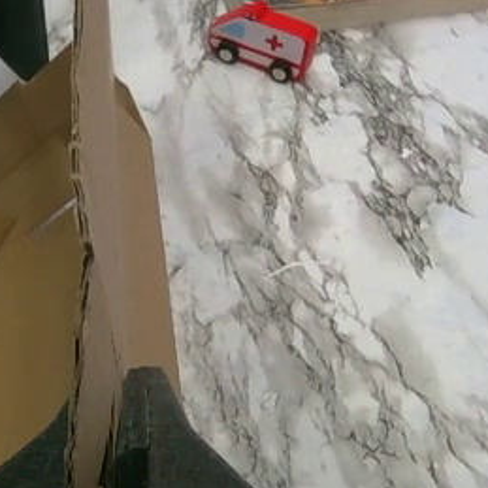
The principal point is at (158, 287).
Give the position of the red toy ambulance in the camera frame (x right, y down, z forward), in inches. [2.4, -6.4, 18.8]
